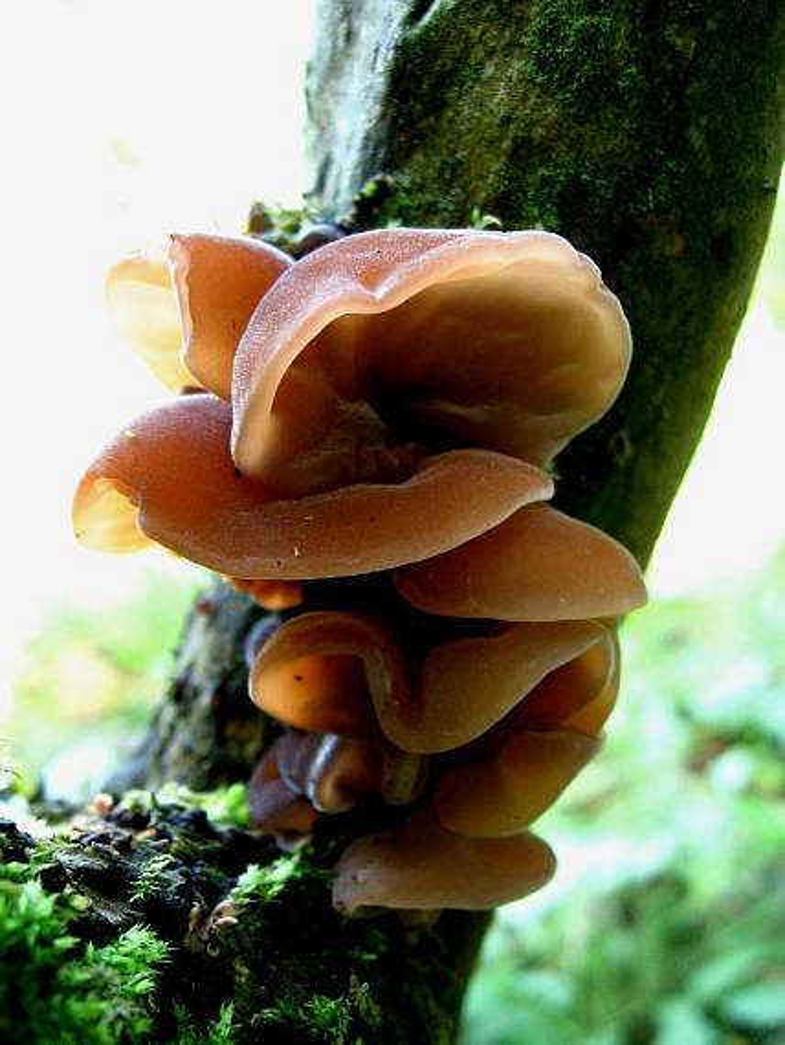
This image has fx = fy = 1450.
**Distance of the brown fungus cap seen at (268,530) relative to the small orange fungus lobe seen at (529,572)?**
It comes to 0.036 metres.

**Depth to the brown fungus cap seen at (268,530), please.**
The brown fungus cap seen at (268,530) sits about 0.192 metres away.

**the depth at the small orange fungus lobe seen at (529,572)?**
I'd estimate 0.198 metres.

